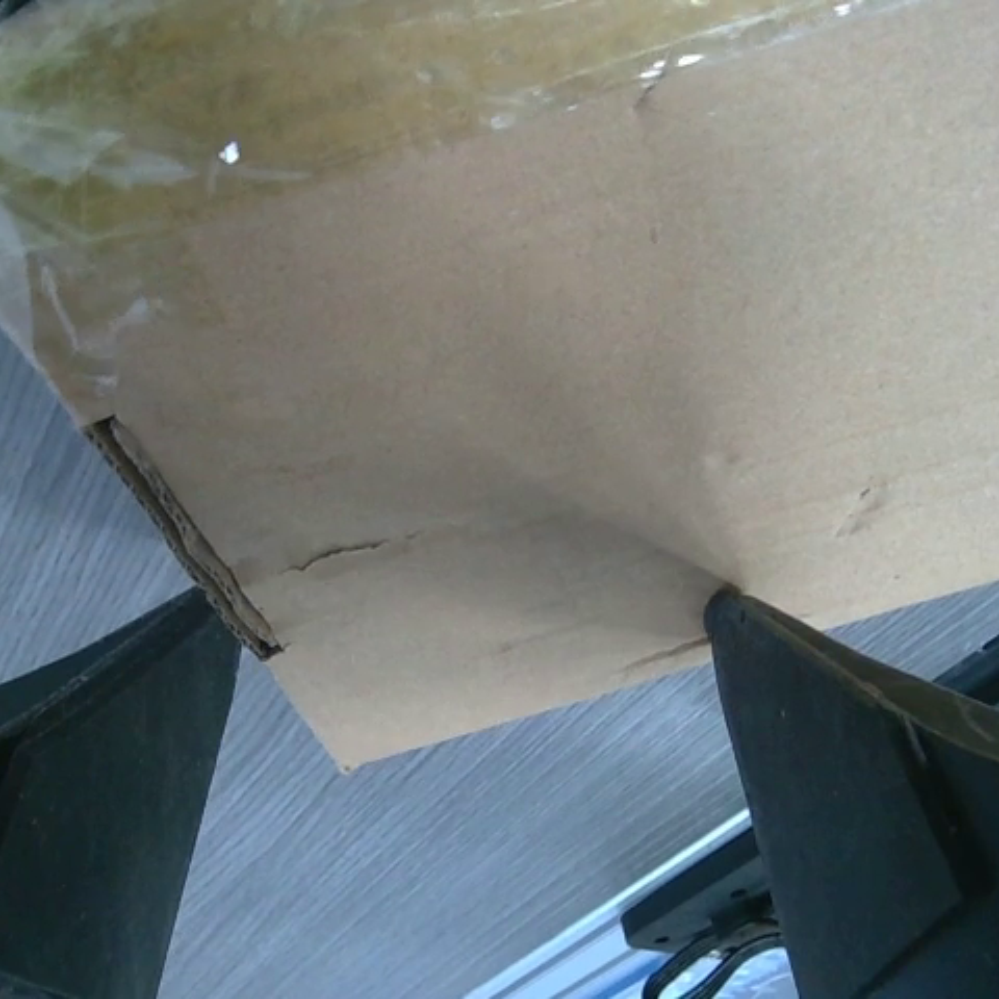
Query: In a straight line, how far is the brown cardboard mailer box @ (488, 327) from the fingertips (centimetres)?
Result: 6
